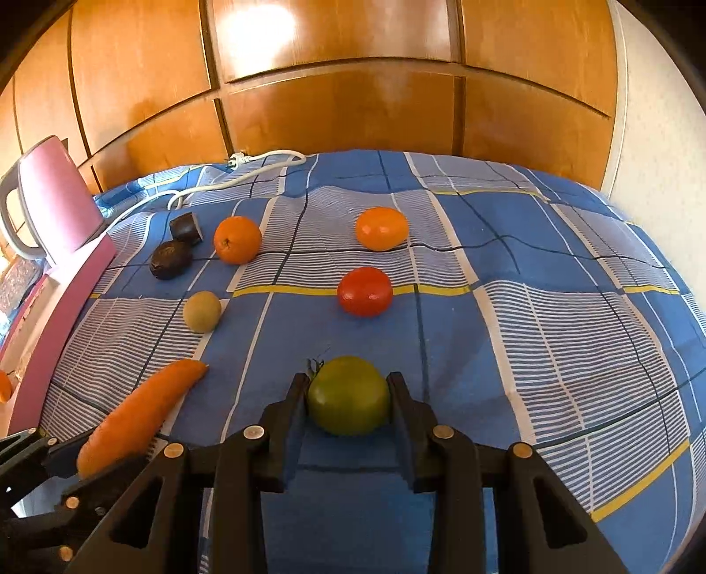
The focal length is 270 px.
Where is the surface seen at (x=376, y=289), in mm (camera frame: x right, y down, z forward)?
(16, -9, 144)

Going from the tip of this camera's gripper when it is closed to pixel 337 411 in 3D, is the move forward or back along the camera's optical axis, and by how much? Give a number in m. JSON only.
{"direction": "back", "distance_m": 0.034}

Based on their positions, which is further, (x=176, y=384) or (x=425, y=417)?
(x=176, y=384)

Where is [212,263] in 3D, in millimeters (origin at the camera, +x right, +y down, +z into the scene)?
(-115, -37, 211)

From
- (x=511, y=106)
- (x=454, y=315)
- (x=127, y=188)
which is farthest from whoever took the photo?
(x=127, y=188)

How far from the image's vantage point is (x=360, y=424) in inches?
3.75

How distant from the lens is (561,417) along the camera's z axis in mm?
91

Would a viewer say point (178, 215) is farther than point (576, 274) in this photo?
Yes

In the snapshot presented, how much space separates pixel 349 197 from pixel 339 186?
3.2cm

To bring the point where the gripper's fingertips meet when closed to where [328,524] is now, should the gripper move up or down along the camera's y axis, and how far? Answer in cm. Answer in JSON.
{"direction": "down", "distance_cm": 4.5}

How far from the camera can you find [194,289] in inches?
7.46

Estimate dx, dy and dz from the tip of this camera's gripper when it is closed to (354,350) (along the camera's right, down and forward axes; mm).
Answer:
(3, -14, 9)

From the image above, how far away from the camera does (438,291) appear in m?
0.164

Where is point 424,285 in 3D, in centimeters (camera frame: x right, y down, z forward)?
(5.0, -1.4, 16.9)

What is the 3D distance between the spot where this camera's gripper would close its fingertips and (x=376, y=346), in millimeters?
24

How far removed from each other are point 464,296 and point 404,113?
1.162 ft

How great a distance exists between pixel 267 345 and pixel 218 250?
98 millimetres

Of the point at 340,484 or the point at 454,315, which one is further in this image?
the point at 454,315

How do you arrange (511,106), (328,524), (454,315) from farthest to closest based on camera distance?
(511,106) → (454,315) → (328,524)

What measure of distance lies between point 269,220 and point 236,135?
0.271 meters

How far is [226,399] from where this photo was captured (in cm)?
12.1

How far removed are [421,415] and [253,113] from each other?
47.4 centimetres

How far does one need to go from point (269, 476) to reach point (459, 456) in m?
0.054

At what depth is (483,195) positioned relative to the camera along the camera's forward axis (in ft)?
0.834

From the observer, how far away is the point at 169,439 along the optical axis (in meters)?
0.104

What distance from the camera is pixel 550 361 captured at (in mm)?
117

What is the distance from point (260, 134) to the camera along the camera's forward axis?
1.214ft
